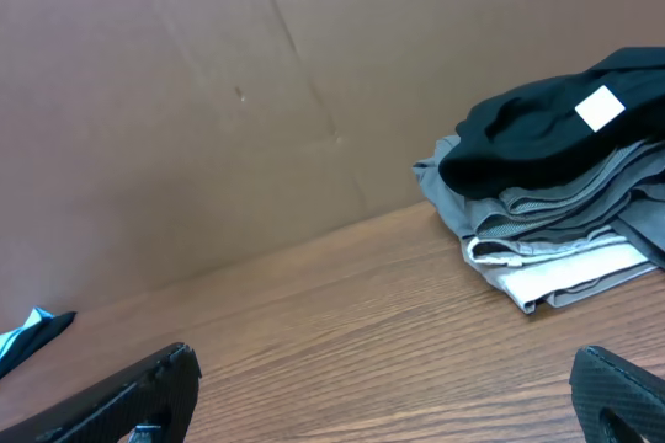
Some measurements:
The left-right offset of the small white tag with respect to the end effector is 16.4 cm right.
From the hand's current position, the black garment located at <531, 145> is to the right.
The picture puts the black garment located at <531, 145> at a depth of 32.2 cm.
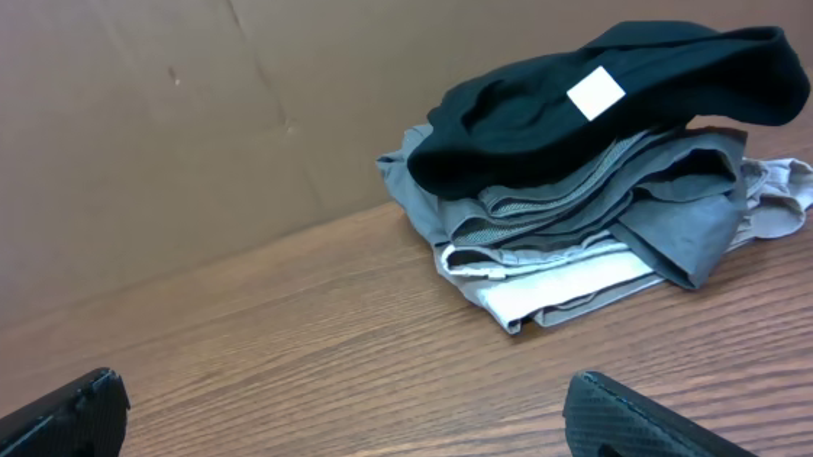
The left-right offset of the grey garment located at <676, 169> with respect to the end effector is 22.1 cm right.
From the hand's current position, the small white tag is to the right.
The picture puts the black garment located at <515, 137> at a depth of 32.5 cm.
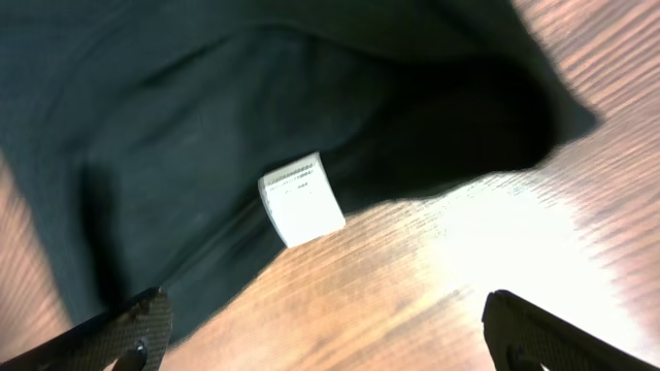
The left-right offset of the black garment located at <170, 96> with respect to the end effector is 9.2 cm left.
From the hand's current position, the small white tag is to the left.
The picture puts the black garment at a depth of 19.4 cm.
